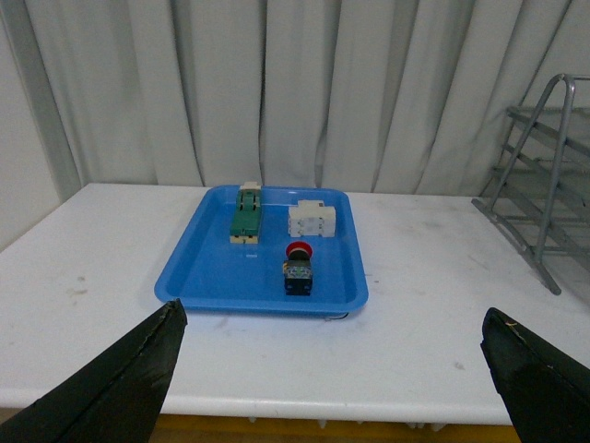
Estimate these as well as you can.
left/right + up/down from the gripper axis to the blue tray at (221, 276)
left by 11.2 centimetres / down by 25.4 centimetres
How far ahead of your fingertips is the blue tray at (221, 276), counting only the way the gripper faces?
around 34.2 centimetres
